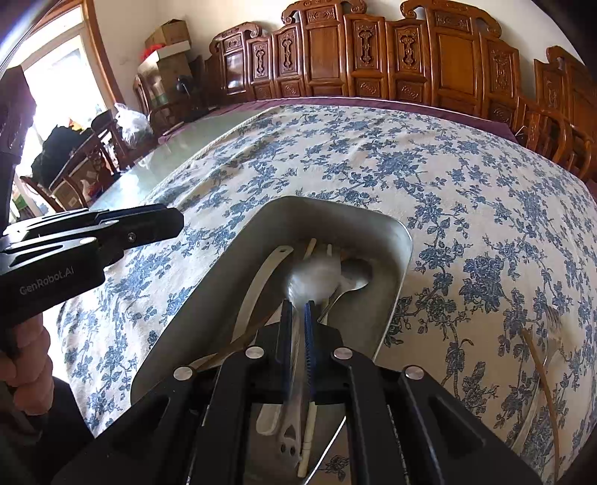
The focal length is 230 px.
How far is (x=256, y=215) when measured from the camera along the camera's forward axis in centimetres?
18.4

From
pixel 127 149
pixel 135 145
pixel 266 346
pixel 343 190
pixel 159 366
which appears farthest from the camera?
pixel 135 145

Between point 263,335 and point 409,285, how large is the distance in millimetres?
137

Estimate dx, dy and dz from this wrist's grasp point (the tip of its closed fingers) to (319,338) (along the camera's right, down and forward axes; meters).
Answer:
(0.008, 0.000, -0.037)

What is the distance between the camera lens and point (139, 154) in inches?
49.02

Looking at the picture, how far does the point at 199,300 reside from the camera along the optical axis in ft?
0.49

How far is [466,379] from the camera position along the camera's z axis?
11.4 centimetres

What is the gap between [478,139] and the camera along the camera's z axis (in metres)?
0.33

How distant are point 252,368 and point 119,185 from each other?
750mm

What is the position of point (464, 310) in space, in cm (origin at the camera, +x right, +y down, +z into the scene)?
(13.9, 4.9, 14.9)

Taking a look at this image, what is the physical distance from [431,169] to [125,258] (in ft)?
1.55

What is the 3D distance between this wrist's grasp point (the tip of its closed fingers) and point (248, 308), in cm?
5.5

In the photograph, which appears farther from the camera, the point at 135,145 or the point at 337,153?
the point at 135,145

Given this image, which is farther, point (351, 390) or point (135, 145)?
point (135, 145)

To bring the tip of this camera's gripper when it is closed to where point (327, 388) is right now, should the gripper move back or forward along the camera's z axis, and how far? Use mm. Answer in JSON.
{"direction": "back", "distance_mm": 62}

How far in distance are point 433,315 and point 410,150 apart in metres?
0.28

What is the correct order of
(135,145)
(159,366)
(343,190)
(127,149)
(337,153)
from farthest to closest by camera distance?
(135,145) → (127,149) → (337,153) → (343,190) → (159,366)

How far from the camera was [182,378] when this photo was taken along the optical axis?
0.206ft

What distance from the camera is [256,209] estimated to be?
278 millimetres

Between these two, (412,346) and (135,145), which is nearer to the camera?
(412,346)

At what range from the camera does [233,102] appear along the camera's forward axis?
1424 mm

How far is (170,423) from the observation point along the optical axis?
0.142 feet

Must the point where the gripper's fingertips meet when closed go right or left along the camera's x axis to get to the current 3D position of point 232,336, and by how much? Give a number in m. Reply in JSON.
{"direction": "left", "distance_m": 0.052}

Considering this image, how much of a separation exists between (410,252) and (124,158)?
1.60 metres

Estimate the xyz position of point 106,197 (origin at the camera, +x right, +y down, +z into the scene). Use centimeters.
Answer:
(-58.7, -16.7, 51.1)

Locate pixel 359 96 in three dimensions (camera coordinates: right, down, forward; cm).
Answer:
(33.2, -83.0, 99.3)

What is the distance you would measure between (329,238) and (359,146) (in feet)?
0.74
